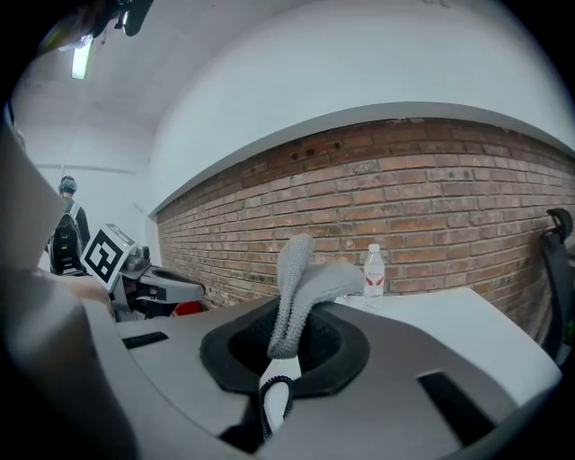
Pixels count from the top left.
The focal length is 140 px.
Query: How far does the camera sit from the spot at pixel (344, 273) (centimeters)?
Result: about 10 centimeters
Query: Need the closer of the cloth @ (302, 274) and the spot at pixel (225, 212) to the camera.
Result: the cloth @ (302, 274)
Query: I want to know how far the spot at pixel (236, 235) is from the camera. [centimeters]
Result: about 78 centimeters
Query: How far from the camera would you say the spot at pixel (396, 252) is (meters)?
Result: about 0.42 meters
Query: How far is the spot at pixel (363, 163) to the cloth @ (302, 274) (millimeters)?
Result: about 538 millimeters
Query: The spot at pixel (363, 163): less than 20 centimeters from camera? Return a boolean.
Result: false
